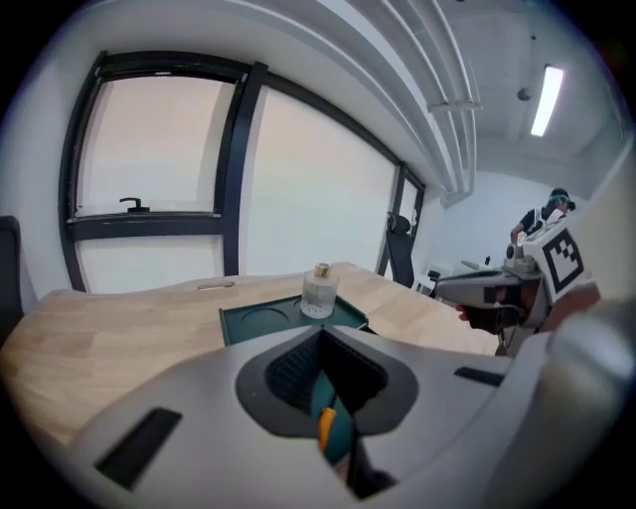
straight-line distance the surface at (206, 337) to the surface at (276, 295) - 221 mm
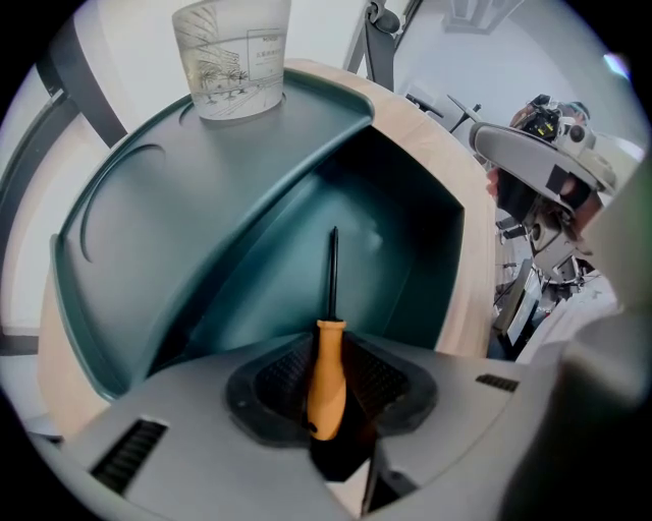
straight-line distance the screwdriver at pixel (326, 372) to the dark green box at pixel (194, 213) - 122 mm
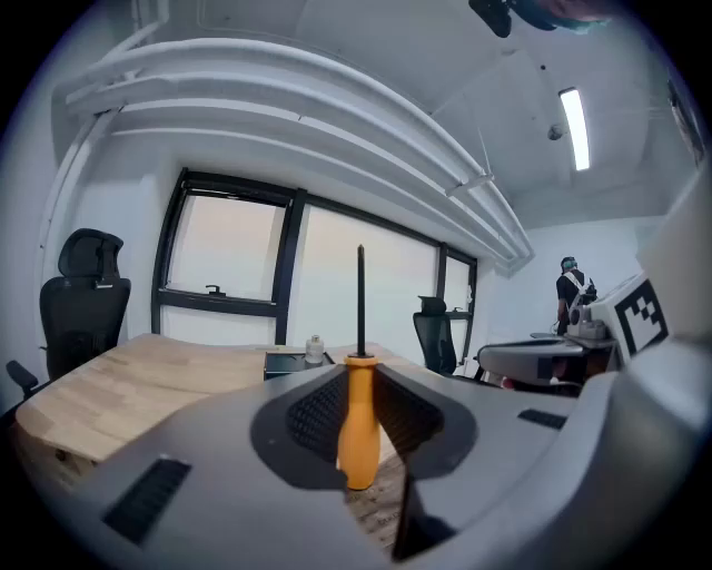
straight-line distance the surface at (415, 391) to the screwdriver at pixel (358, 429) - 59 mm
